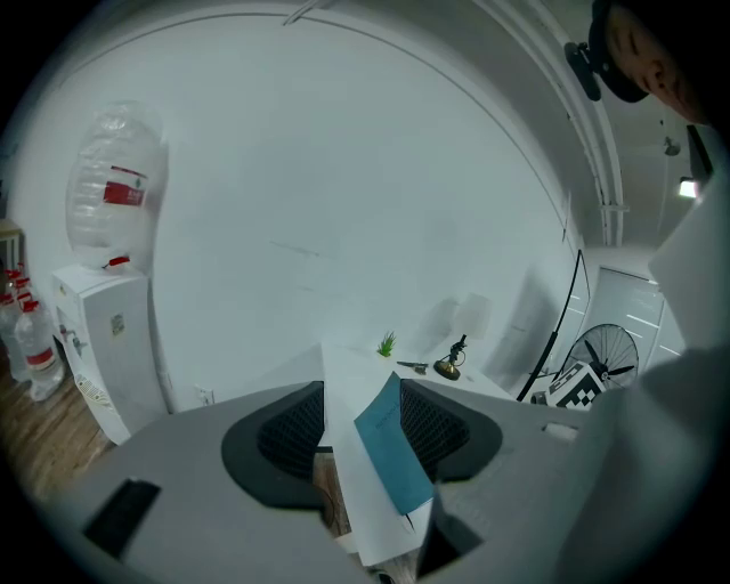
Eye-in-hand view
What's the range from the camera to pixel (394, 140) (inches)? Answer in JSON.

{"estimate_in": 20.2}

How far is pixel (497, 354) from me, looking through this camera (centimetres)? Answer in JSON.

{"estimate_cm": 106.8}

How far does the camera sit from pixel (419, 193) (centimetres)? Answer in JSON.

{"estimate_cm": 59.0}

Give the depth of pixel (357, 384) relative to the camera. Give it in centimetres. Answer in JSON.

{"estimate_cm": 45.9}

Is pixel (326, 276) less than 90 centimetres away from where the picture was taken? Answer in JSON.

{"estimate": true}

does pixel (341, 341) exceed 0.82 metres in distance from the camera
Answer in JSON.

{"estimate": false}

